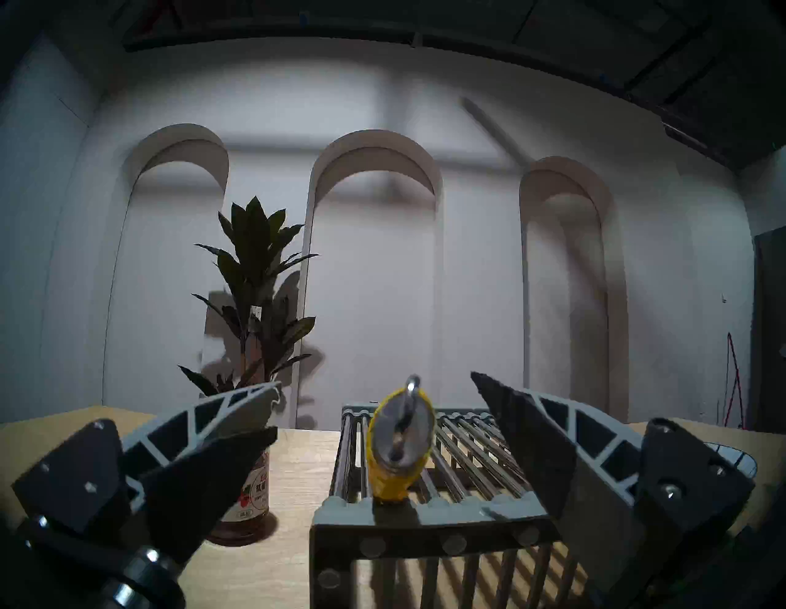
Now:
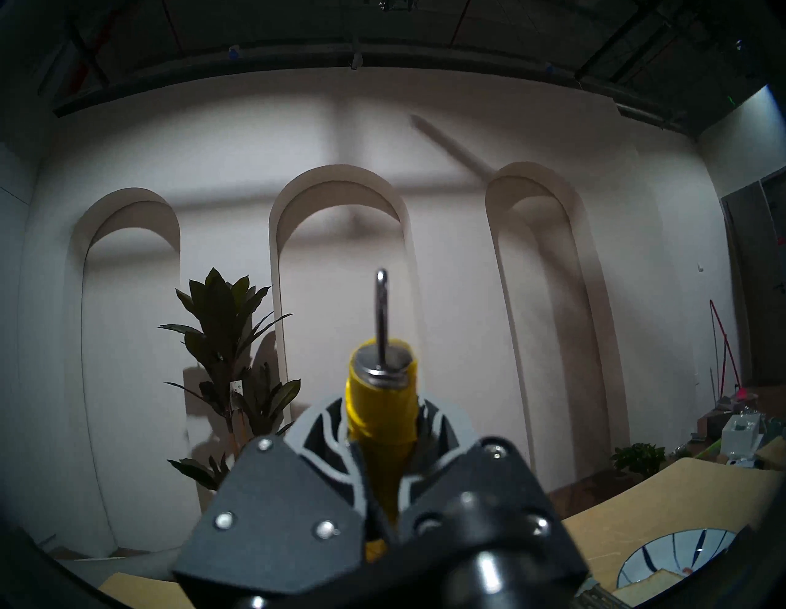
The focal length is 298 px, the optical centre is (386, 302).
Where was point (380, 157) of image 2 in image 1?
[425, 130]
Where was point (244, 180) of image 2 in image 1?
[295, 132]
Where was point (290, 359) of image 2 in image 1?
[309, 304]
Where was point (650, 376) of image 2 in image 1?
[656, 390]
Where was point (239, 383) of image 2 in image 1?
[259, 309]
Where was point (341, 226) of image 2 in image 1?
[378, 190]
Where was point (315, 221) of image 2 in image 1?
[355, 181]
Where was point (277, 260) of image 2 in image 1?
[313, 208]
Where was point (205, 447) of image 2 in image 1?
[216, 366]
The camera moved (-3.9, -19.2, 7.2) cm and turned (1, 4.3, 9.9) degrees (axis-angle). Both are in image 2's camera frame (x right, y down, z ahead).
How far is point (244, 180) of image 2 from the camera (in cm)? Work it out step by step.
In image 1: (295, 132)
Lens distortion: too large to triangulate
Estimated depth ≈ 162.4 cm
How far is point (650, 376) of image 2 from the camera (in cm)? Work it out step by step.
In image 1: (656, 390)
Lens distortion: too large to triangulate
Estimated depth ≈ 178.3 cm
